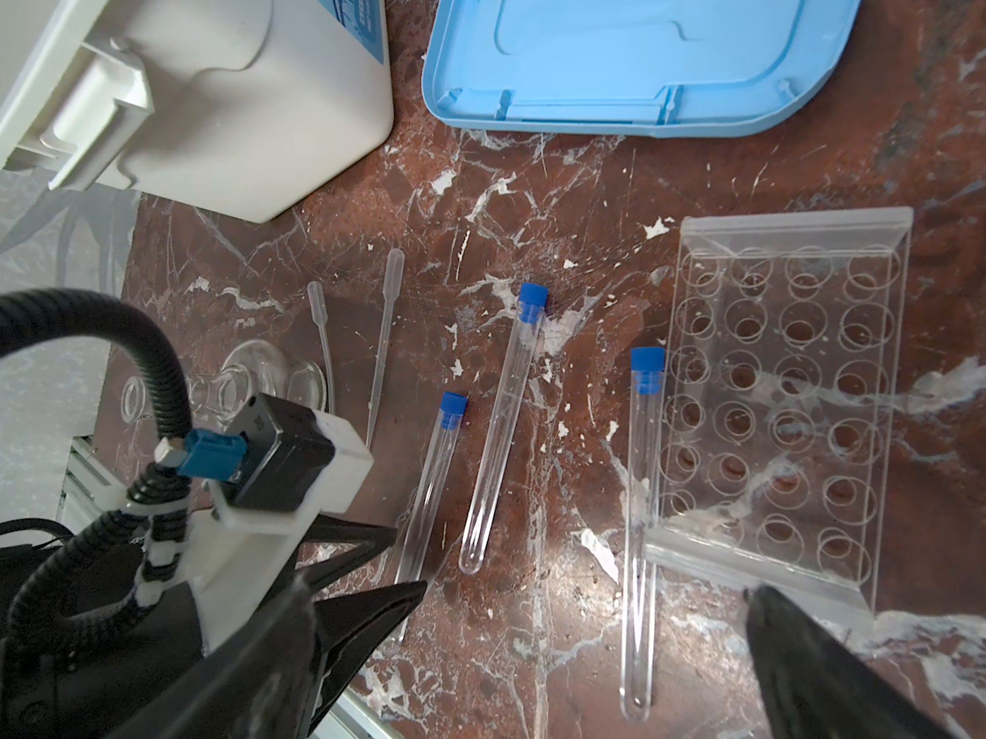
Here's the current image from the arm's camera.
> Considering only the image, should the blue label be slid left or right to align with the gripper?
right
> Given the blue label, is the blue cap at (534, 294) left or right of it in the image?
right
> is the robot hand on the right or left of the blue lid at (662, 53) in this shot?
left
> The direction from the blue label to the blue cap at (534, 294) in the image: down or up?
down
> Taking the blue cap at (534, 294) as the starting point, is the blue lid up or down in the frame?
up
